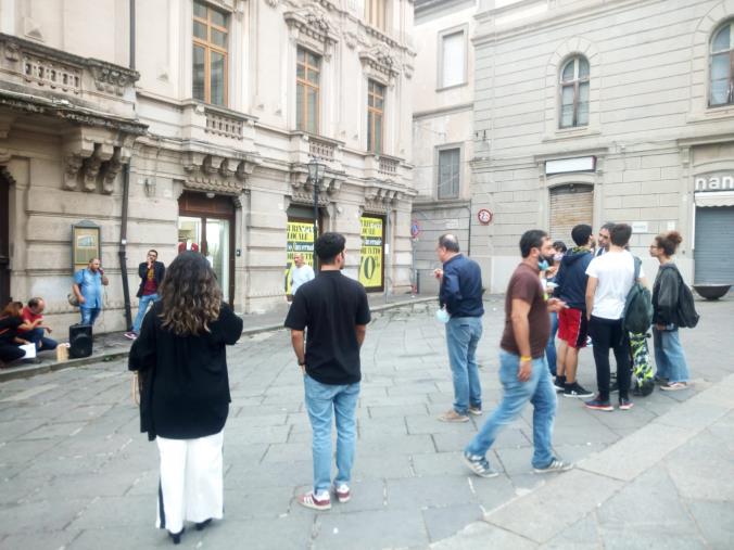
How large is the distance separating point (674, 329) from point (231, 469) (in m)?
5.12

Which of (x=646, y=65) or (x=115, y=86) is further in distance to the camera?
(x=646, y=65)

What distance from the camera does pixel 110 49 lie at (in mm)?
11438

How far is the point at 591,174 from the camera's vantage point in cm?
1953

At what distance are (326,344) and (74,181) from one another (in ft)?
30.5

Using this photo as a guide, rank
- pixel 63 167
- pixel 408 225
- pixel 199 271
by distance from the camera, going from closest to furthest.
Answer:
pixel 199 271 < pixel 63 167 < pixel 408 225

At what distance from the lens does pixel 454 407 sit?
5.55 m

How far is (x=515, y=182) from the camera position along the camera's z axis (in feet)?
71.3

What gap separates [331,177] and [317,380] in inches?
550

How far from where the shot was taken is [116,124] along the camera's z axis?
10.6m

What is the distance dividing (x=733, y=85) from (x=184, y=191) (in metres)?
16.5

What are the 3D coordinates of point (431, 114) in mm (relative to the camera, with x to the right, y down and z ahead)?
(3009, -7484, 25547)

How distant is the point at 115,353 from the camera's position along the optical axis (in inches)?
381

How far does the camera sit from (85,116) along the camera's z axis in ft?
33.0

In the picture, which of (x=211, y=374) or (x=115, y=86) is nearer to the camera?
(x=211, y=374)

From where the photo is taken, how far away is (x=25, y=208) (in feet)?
33.7

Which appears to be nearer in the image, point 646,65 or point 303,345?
point 303,345

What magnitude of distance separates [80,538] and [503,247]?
20335mm

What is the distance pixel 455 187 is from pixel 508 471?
21.6 meters

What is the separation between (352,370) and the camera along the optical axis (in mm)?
3697

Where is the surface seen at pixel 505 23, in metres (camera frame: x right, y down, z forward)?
(5.51, -10.03, 21.84)

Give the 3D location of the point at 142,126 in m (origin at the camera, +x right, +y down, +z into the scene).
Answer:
(-4.53, -3.00, 11.08)

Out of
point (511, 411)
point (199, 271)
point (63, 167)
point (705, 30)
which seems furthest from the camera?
point (705, 30)
